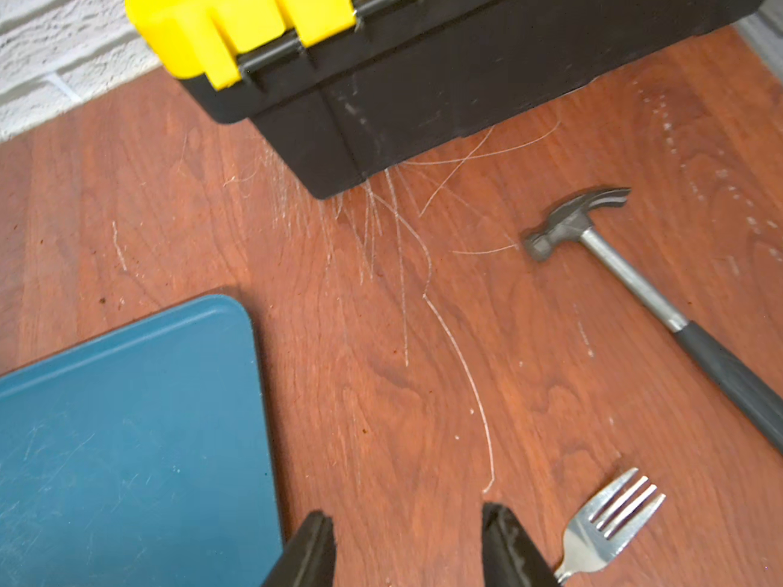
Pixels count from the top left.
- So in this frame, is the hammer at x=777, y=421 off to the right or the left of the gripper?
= right
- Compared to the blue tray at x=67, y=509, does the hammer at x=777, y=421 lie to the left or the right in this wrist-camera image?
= right
